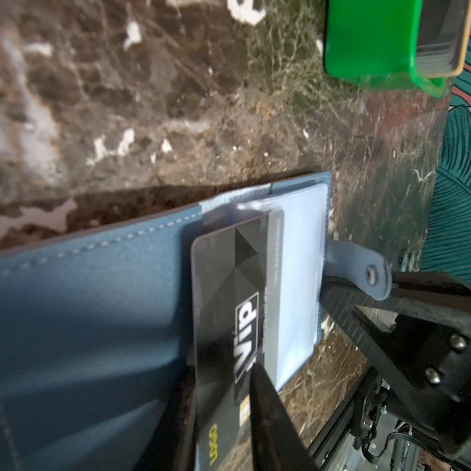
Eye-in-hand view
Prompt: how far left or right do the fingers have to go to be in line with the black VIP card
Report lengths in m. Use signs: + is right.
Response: 0.007

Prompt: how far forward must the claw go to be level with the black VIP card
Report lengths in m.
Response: 0.015

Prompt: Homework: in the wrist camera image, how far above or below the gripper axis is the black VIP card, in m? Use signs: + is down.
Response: -0.040

